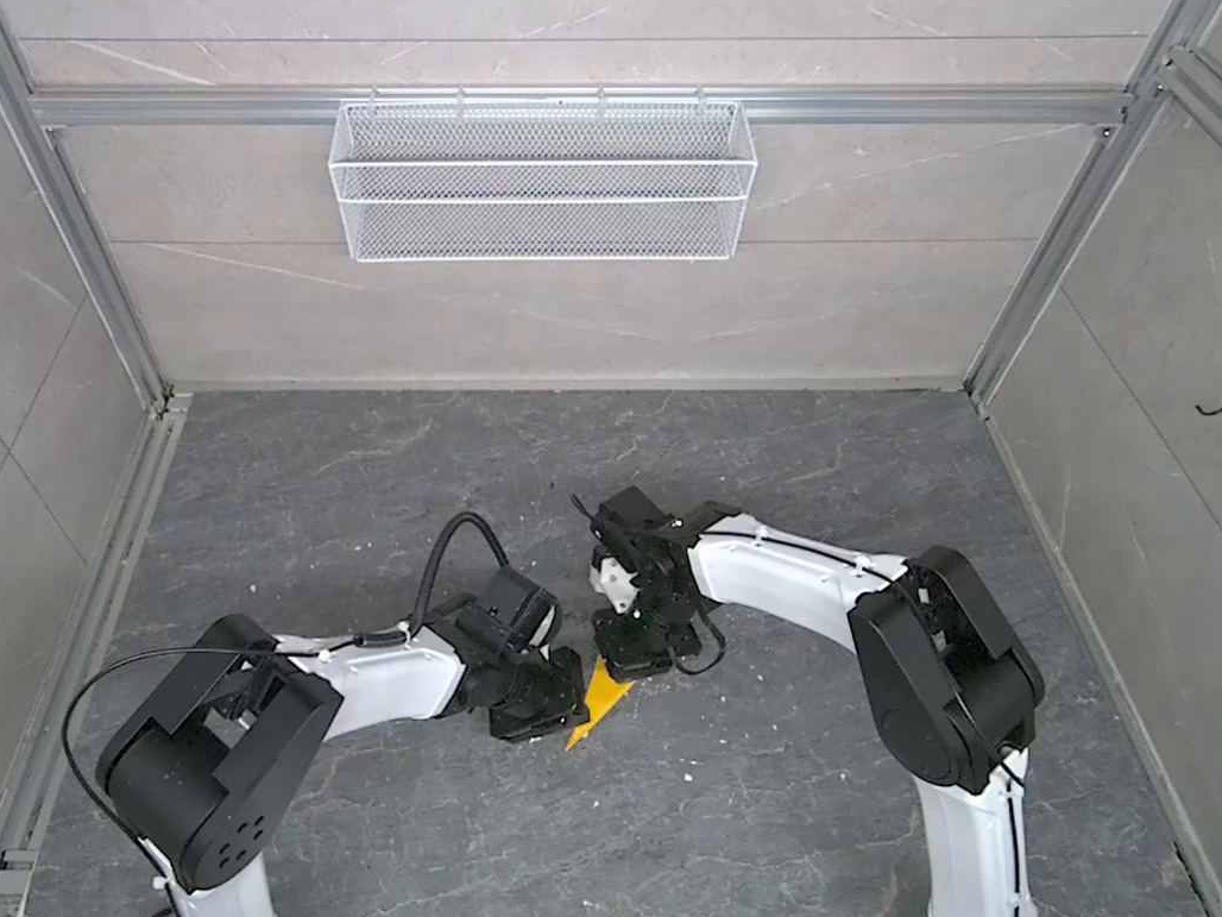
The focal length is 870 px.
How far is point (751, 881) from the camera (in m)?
0.819
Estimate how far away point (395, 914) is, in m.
0.801
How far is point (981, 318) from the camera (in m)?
1.196
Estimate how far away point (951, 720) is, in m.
0.530
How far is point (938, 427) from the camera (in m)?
1.198
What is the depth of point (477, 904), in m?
0.807
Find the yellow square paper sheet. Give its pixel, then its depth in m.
(605, 692), 0.937 m
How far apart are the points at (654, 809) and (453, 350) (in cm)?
66.4
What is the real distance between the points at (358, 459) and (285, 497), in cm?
10.6
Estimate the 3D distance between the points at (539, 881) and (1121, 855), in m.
0.563
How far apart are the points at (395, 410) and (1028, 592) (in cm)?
83.5
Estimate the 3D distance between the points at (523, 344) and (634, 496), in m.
0.450
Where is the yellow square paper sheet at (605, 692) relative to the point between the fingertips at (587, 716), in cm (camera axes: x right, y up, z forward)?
2.1, 1.7, 2.9
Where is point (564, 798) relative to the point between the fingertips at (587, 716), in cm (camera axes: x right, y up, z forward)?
-2.6, -7.1, -3.8
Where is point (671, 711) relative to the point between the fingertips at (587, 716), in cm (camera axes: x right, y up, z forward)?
9.0, -0.1, 1.9
